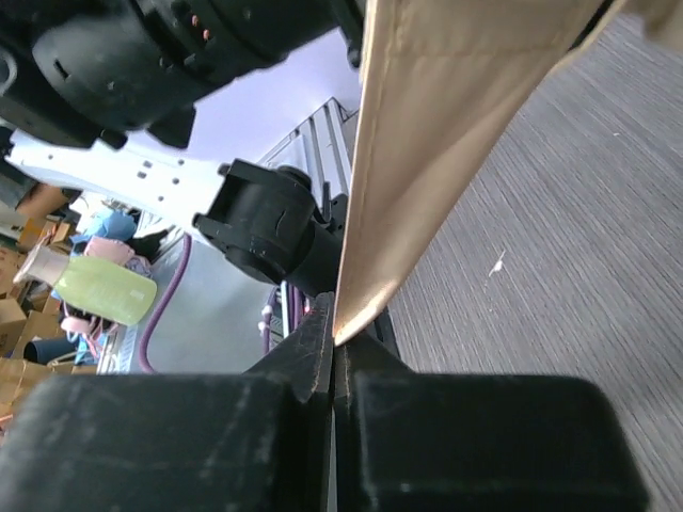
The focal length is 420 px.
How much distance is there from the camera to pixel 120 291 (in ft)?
2.148

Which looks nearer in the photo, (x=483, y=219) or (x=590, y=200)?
(x=590, y=200)

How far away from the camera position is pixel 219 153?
0.661 m

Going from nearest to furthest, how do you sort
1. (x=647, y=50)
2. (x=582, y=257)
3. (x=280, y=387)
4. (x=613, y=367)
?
(x=280, y=387), (x=613, y=367), (x=582, y=257), (x=647, y=50)

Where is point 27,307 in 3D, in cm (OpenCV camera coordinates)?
(-221.3, 36.6, 289.5)

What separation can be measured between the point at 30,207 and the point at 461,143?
140.2cm

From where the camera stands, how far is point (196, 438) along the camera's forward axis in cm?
3.1

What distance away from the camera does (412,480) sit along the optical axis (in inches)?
1.15

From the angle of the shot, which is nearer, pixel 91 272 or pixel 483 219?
pixel 483 219

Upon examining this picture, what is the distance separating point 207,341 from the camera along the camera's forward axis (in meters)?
0.539

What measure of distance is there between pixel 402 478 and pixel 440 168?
67mm

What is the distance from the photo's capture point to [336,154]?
0.536 metres

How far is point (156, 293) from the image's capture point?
2.301 ft

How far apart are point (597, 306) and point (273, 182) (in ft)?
0.782

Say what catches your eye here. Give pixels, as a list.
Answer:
- strap (448,139)

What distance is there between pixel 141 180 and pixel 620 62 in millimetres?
389

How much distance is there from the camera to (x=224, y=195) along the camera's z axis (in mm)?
324

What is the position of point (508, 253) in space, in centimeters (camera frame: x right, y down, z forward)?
(12.4, -0.2, 31.3)
